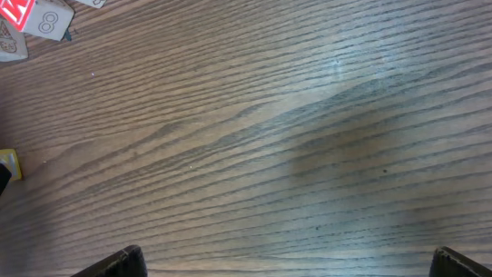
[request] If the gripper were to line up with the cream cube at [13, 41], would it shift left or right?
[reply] Left, no doubt.
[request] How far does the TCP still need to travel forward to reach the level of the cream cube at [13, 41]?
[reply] It's 20.0 centimetres.
